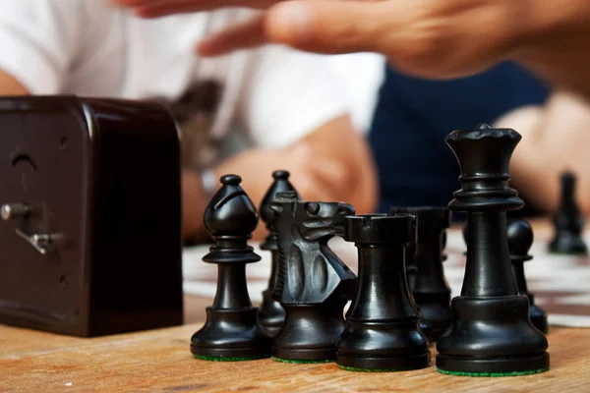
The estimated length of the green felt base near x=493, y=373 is three centimetres.
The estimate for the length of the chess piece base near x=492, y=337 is three centimetres.
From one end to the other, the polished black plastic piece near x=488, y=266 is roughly eight centimetres.
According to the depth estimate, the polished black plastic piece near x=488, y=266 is forty-one centimetres from the camera.
